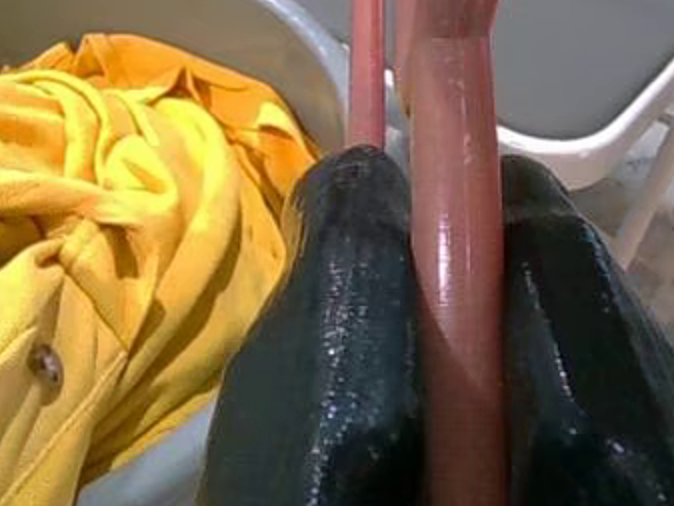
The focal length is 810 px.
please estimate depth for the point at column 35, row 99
Roughly 0.384 m.
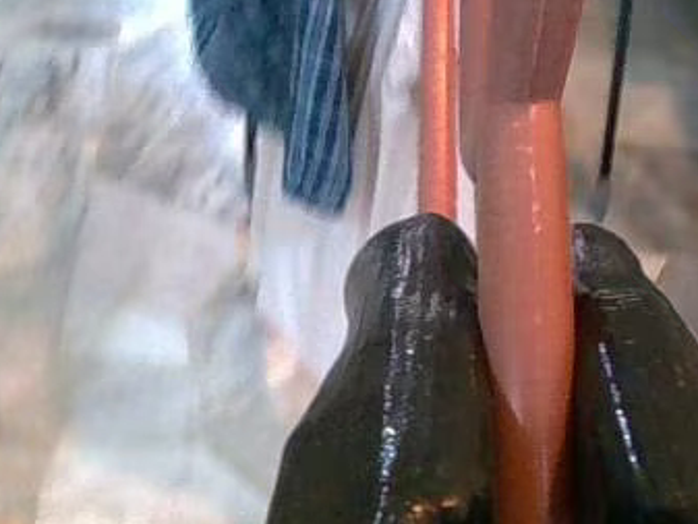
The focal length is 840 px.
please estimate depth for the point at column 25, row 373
Roughly 1.100 m.
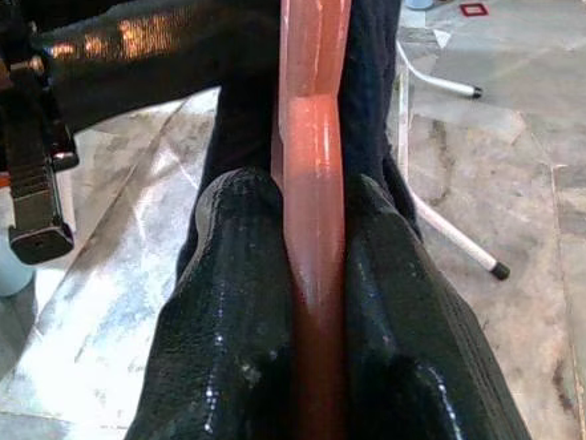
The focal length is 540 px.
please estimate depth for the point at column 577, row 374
Roughly 0.895 m.
